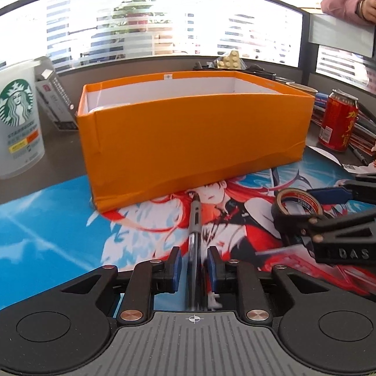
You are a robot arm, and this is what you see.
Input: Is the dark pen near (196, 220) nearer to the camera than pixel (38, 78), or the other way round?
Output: That's the dark pen near (196, 220).
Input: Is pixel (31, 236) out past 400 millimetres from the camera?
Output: No
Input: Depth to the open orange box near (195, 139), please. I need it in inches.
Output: That's 7.7 inches.
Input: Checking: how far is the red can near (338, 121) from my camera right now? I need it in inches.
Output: It's 12.0 inches away.
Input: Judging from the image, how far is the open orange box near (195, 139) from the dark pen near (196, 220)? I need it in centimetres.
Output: Close to 7.3 centimetres.
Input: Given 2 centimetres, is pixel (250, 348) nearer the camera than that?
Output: No
